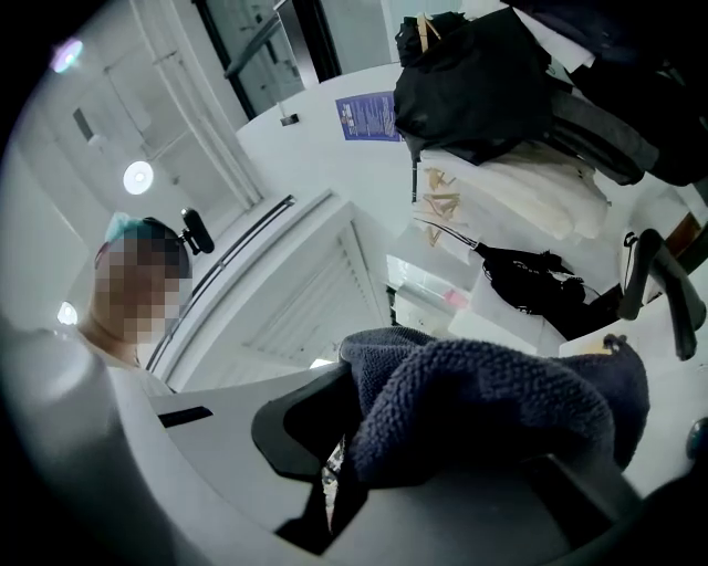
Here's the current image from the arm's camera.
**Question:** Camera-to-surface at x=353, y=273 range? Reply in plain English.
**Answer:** The camera is separated from the surface at x=353, y=273 by 2.80 m.

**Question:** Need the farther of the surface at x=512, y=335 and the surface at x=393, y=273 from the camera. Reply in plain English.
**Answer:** Of the surface at x=512, y=335 and the surface at x=393, y=273, the one farther from the camera is the surface at x=393, y=273.

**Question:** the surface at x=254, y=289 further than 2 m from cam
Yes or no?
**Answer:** no

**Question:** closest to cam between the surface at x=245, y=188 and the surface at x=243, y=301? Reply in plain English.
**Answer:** Checking the surface at x=245, y=188 against the surface at x=243, y=301, the one with less depth is the surface at x=243, y=301.

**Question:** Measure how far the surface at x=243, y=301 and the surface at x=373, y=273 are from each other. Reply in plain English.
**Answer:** The distance from the surface at x=243, y=301 to the surface at x=373, y=273 is 1.81 m.

